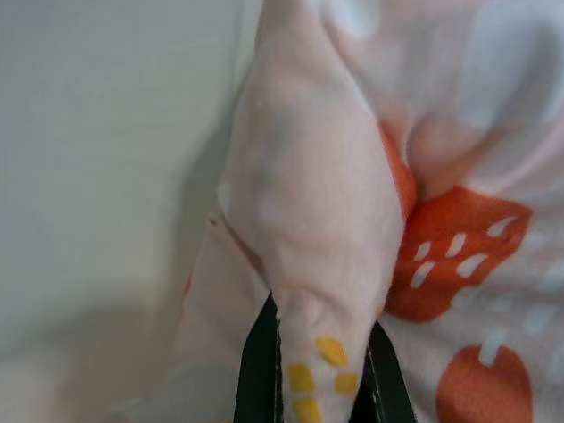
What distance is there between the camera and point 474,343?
88 millimetres

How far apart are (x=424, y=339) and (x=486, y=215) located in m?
0.036

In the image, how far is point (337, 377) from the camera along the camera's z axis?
64 millimetres

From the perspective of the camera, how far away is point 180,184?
0.230 meters

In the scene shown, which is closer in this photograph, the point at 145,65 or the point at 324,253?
the point at 324,253

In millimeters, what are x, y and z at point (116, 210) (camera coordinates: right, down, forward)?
(-100, -1, 219)

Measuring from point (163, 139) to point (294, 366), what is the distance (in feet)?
0.704

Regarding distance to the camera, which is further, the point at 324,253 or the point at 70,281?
the point at 70,281

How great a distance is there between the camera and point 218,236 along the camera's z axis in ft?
0.508

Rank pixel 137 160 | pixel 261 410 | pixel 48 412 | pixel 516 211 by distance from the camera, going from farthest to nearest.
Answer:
pixel 137 160 → pixel 48 412 → pixel 516 211 → pixel 261 410

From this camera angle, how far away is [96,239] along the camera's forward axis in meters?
0.209

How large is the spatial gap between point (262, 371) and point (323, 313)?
0.050 ft

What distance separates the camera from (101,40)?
0.986ft

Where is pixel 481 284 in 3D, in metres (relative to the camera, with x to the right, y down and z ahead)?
(0.051, 0.019, 0.092)

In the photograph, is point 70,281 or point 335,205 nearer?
point 335,205

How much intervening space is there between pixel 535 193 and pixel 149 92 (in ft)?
0.846

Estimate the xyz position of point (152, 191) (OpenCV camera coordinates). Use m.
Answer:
(-0.081, -0.013, 0.226)

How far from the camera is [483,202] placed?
9.2cm

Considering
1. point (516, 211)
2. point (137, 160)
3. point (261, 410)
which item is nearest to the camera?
point (261, 410)

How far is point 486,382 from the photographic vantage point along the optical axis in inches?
3.33

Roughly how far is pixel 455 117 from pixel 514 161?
18 millimetres

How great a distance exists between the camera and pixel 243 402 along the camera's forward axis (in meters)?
0.064
